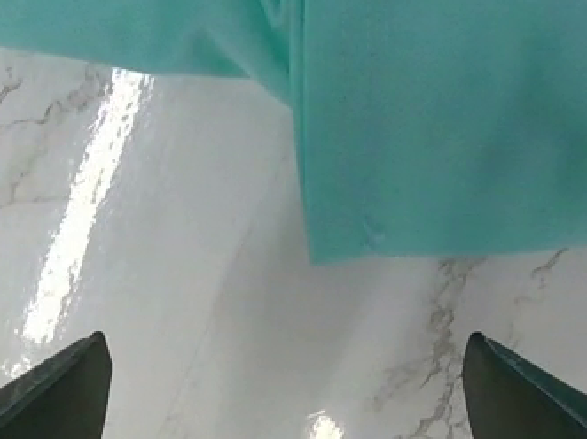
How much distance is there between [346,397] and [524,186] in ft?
0.26

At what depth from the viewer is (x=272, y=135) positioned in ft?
0.65

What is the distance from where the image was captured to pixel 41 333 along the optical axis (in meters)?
0.21

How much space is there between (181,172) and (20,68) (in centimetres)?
5.5

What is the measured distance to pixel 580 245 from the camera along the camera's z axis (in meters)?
0.20

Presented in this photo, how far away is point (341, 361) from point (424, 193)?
0.06m

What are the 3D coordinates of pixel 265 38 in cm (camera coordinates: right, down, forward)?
(-0.8, -4.9, 19.0)

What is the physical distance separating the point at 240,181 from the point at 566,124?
3.63 inches

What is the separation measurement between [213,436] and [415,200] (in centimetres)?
9.5

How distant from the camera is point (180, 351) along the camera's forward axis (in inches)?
8.20

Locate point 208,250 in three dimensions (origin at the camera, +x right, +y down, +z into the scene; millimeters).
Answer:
(-25, 9, 204)

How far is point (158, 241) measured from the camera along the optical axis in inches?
8.03

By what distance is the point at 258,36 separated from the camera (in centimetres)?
19.1

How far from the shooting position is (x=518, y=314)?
0.661ft

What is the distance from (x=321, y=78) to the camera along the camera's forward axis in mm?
192

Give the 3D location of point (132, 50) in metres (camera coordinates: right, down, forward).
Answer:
(-0.045, -0.047, 0.196)

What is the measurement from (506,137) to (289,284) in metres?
0.07

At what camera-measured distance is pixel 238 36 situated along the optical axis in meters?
0.19
